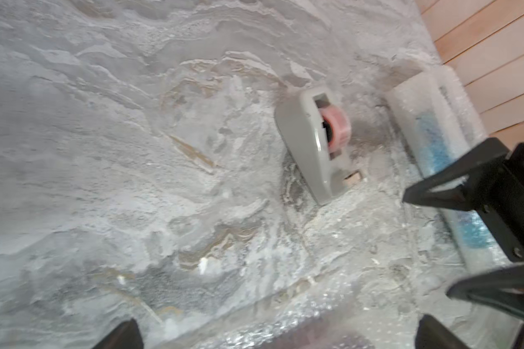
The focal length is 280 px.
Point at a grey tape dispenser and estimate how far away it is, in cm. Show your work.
Location: (313, 147)
Opposite edges: (295, 91), (346, 188)
Apparent size = √((346 - 295)² + (188 - 91)²) = 110 px
Physical size ≈ 11.1 cm
Distance from the camera = focal length · physical size / apparent size = 280 · 11.1 / 110 = 28.3 cm
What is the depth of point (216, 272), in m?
0.245
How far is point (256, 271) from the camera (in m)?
0.264
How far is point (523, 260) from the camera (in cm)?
20.6
